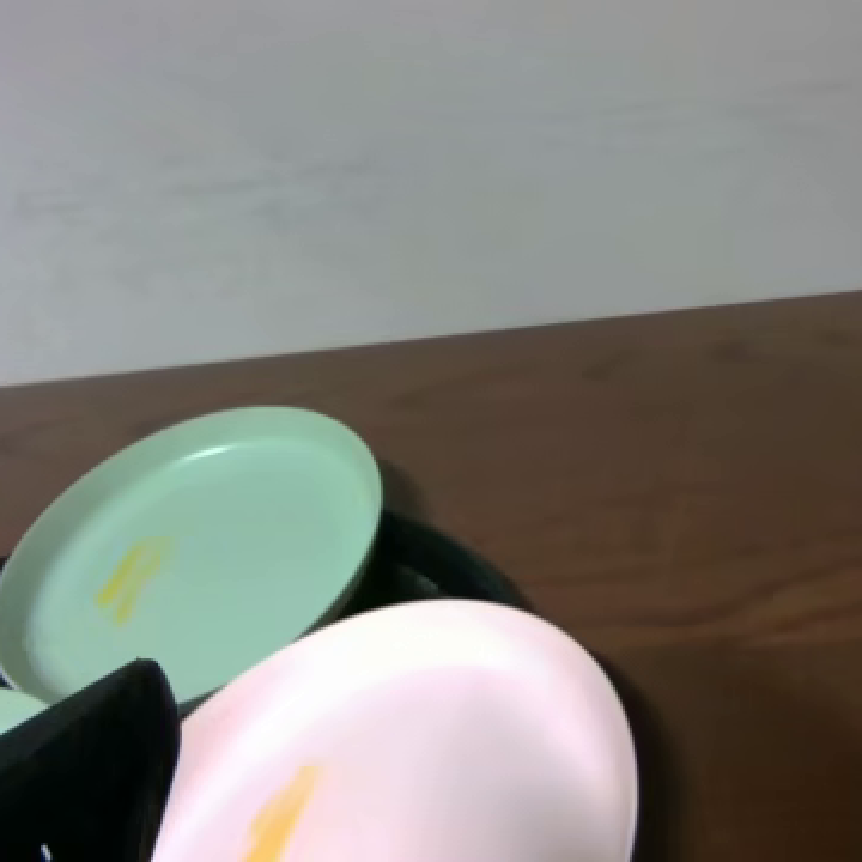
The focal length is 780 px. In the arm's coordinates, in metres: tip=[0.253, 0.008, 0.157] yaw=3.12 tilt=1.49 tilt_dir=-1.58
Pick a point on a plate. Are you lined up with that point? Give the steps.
Plate: at (195, 551)
Spot straight below the gripper: below the picture
Gap right in the picture ≈ -0.193 m
Gap up in the picture ≈ 0.240 m
Picture right, in the arm's axes = (cos(yaw), sin(yaw)) = (cos(3.12), sin(3.12)) = (-1.000, 0.022)
Picture up, in the arm's axes = (-sin(yaw), cos(yaw)) = (-0.022, -1.000)
Move = gap right × picture right + gap up × picture up = -0.193 × (-1.000, 0.022) + 0.240 × (-0.022, -1.000) = (0.188, -0.244) m
New position = tip + move = (0.253, 0.008) + (0.188, -0.244) = (0.441, -0.236) m
Length of the move = √(0.188² + (-0.244)²) = 0.308 m
Lined up (within 0.02 m)? 0.308 ≥ 0.02, so no
